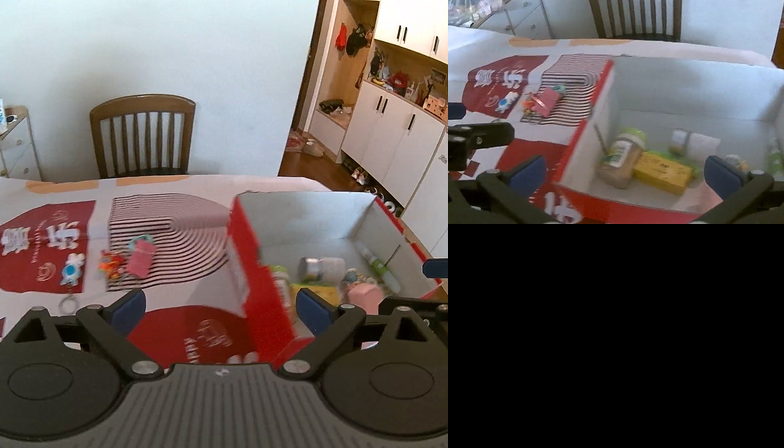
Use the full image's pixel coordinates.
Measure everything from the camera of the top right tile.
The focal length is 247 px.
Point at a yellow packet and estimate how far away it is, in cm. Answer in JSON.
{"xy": [663, 172], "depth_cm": 30.4}
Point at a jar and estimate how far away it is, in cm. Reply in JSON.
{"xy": [620, 161], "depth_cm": 31.1}
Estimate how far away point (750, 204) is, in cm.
6.5
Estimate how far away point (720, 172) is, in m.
0.106
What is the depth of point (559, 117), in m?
0.432
